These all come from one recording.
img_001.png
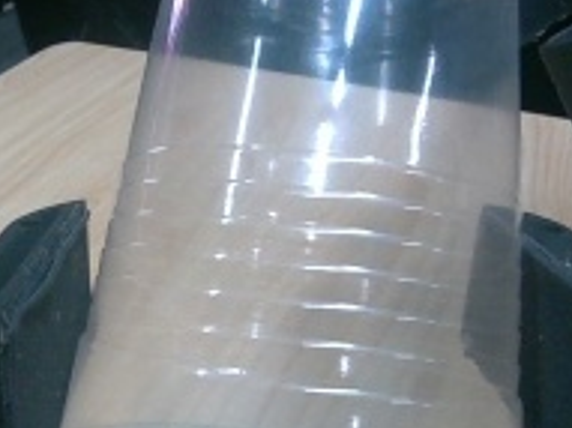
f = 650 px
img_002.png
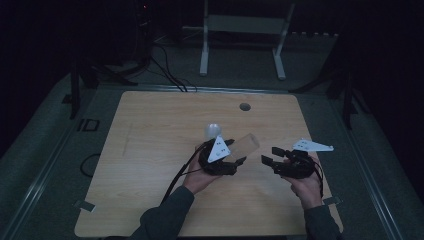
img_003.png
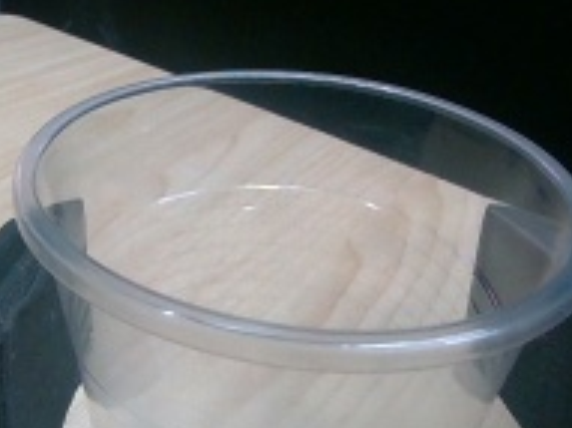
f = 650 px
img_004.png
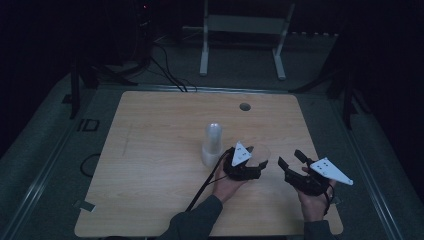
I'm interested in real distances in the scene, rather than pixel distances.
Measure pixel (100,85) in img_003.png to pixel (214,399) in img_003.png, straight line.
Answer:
around 14.7 in
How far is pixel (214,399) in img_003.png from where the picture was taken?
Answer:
around 2.4 in
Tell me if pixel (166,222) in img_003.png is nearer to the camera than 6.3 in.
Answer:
yes
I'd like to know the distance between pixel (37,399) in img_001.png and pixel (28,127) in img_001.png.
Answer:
around 15.8 in
